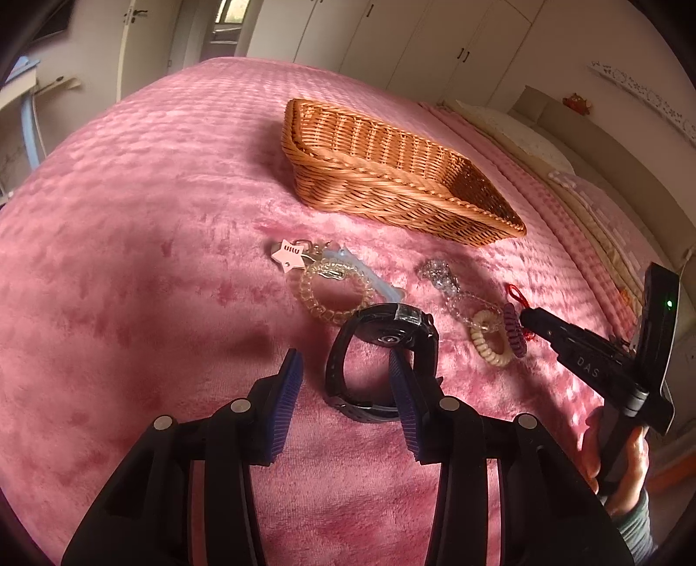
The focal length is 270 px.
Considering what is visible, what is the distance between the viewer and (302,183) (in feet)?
0.68

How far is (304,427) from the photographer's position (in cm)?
12.1

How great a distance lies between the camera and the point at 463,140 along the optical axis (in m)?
0.90

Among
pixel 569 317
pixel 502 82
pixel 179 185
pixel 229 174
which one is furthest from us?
pixel 502 82

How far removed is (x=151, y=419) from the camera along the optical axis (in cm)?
9.2

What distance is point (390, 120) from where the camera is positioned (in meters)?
0.59

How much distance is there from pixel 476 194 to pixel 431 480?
35.7cm

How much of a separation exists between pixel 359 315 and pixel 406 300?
0.07m

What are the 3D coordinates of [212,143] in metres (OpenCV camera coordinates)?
(-0.158, -0.168, 0.250)

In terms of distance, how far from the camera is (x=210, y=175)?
0.702 ft

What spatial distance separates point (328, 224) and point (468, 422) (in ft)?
0.65

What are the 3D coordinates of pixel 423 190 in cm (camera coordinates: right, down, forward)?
(6.3, -8.1, 20.4)

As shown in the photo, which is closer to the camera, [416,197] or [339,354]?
[339,354]

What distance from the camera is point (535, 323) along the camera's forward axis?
0.20 meters

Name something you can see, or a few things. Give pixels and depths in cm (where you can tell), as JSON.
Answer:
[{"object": "black watch", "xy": [383, 340], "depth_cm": 15.3}, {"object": "cream coil tie", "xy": [490, 342]}, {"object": "clear spiral hair tie", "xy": [331, 290]}, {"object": "pink star charm", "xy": [287, 255], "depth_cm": 17.7}, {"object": "wicker basket", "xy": [392, 183], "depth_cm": 19.6}, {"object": "crystal bead bracelet", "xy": [440, 272]}]

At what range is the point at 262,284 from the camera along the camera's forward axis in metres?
0.17

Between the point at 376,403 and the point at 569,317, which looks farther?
the point at 569,317

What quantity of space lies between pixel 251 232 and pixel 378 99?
3.011ft
